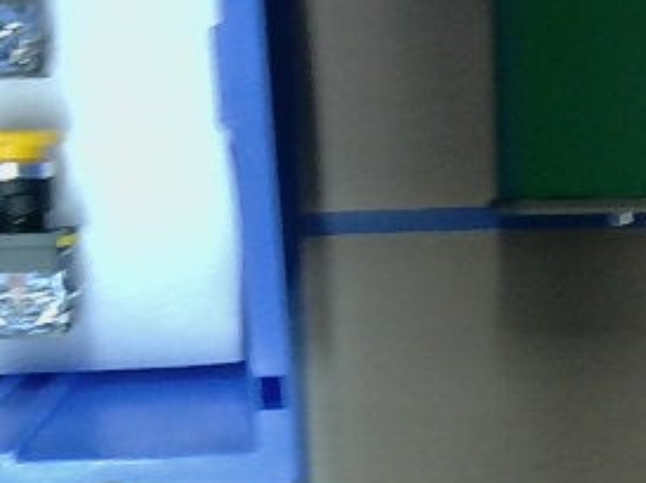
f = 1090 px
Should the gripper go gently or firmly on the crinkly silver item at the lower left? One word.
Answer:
Gently
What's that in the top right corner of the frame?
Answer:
It's a flat, dark green panel or board with a straight bottom edge.
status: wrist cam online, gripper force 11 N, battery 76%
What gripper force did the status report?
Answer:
11 N
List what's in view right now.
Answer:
A blue tray or bin with a white insert, some shiny silvery items, a yellow and black object, a green panel, and a grey-brown surface with a blue stripe.
What's the distance from my viewpoint to pixel (467,22) in meters? Leave out the unit.
Answer:
0.462
